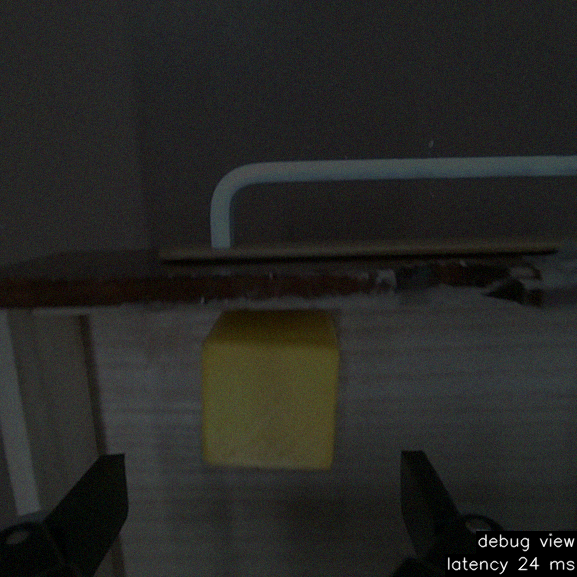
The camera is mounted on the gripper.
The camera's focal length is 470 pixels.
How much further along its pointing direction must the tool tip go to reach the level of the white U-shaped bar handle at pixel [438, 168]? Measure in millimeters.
9 millimetres
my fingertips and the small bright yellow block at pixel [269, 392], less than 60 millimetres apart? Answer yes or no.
yes
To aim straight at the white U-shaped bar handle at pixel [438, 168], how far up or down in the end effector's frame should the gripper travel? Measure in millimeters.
102 millimetres up
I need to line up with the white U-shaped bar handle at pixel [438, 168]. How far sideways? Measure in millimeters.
61 millimetres to the right
